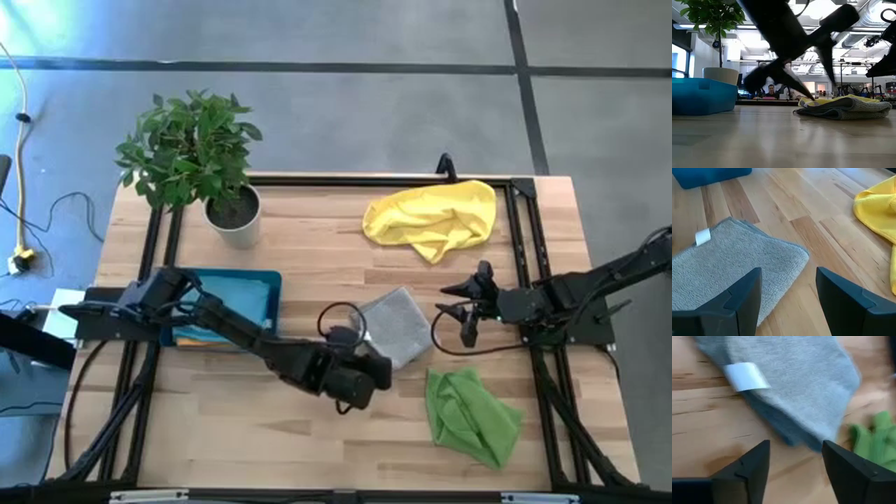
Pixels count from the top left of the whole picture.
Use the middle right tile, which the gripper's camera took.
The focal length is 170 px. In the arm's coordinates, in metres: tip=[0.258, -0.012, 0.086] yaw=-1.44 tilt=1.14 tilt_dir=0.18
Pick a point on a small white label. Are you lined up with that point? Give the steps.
Small white label: at (703, 236)
Going straight down, the gripper lands at: (792, 329)
Error right in the picture ≈ -0.122 m
Error up in the picture ≈ 0.123 m
Picture right, in the arm's axes = (cos(yaw), sin(yaw)) = (cos(-1.44), sin(-1.44)) = (0.130, -0.991)
Picture up, in the arm's axes = (-sin(yaw), cos(yaw)) = (0.991, 0.130)
Move = error right × picture right + error up × picture up = -0.122 × (0.130, -0.991) + 0.123 × (0.991, 0.130) = (0.106, 0.137) m
Goal = tip + move = (0.258, -0.012) + (0.106, 0.137) = (0.364, 0.125) m
Distance to move = √(0.106² + 0.137²) = 0.173 m
Lined up (within 0.02 m)? 0.173 ≥ 0.02, so no
